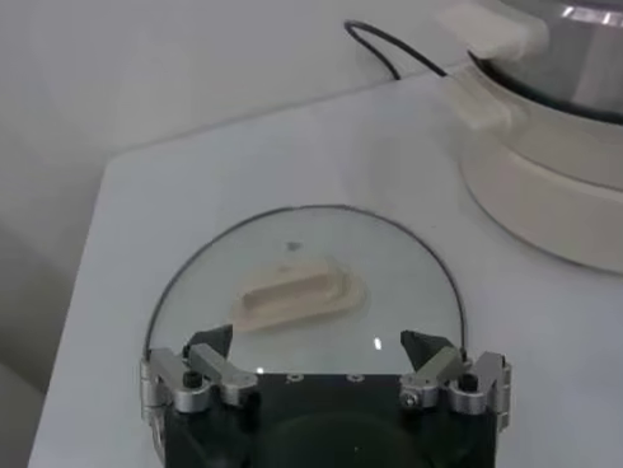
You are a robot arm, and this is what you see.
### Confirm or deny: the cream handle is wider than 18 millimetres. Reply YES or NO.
YES

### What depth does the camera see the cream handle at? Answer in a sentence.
The z-distance from the camera to the cream handle is 343 millimetres.

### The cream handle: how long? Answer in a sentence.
The longest measurement of the cream handle is around 108 millimetres.

